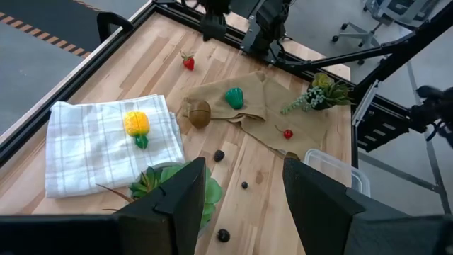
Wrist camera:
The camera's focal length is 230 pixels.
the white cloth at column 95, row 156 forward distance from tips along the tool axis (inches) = 11.9
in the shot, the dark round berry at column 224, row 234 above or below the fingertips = below
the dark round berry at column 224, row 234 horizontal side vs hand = left
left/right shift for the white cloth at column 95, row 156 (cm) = left: 27.1
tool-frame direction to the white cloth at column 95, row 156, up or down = down
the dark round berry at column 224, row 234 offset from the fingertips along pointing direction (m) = 0.253
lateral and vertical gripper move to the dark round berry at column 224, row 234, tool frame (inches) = left: 0.7 / down: 11.4
